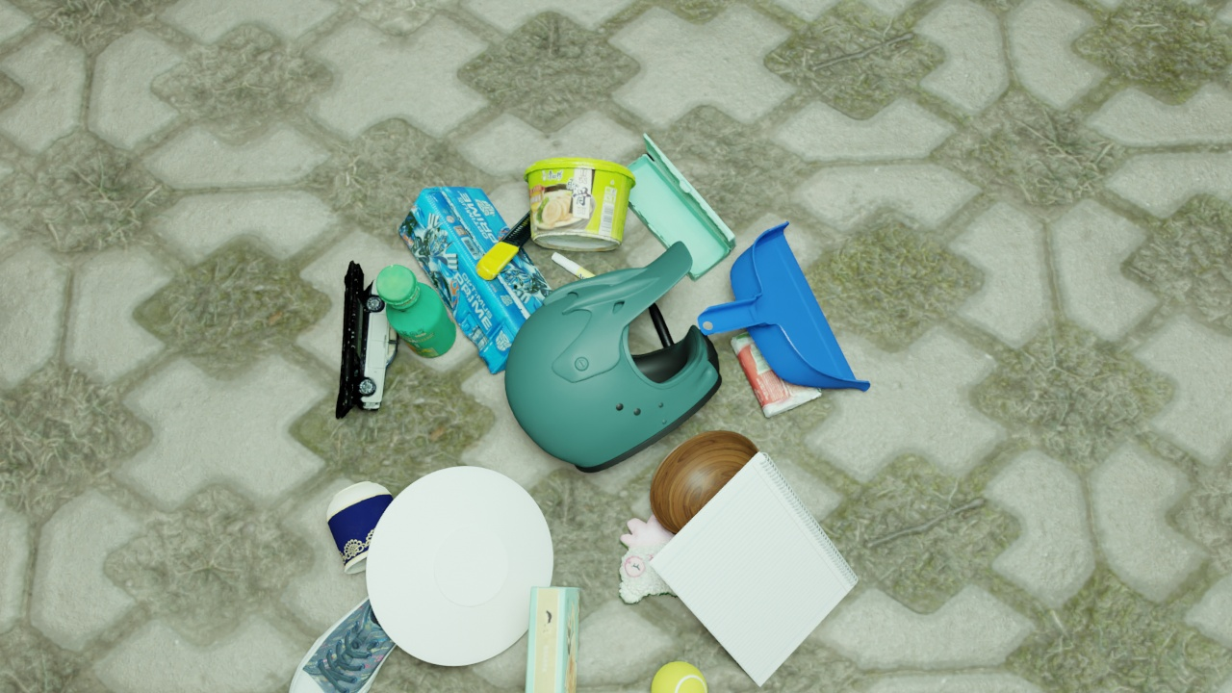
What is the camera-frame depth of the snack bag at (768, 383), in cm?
114.0
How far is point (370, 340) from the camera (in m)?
1.099
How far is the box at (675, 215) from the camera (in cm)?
116.9
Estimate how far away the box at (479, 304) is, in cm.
117.5
